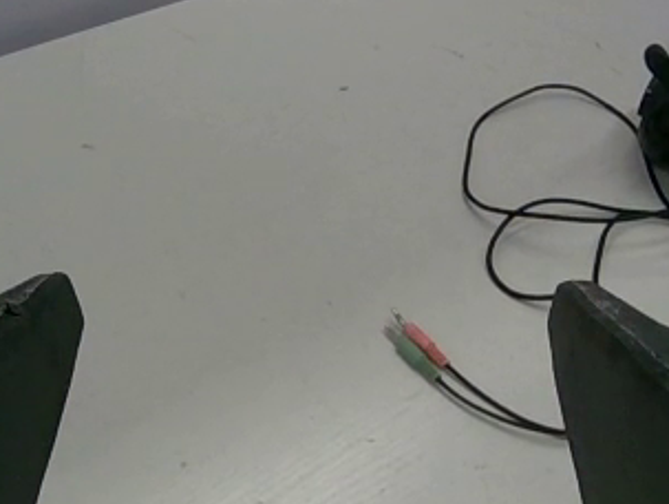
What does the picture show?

A pale tabletop with a looped black cable ending in a red and a green plug, part of a dark object at the right edge, and two dark gripper fingers in the foreground.

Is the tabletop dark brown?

No, it's a whitish grey.

Please estimate how far pixel (x=162, y=56) lies from pixel (x=197, y=312). [cm]

30.9

What distance is the plugs seen at (x=418, y=343) from the camera at, in cm?

49.3

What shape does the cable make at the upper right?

Loose, rounded loops

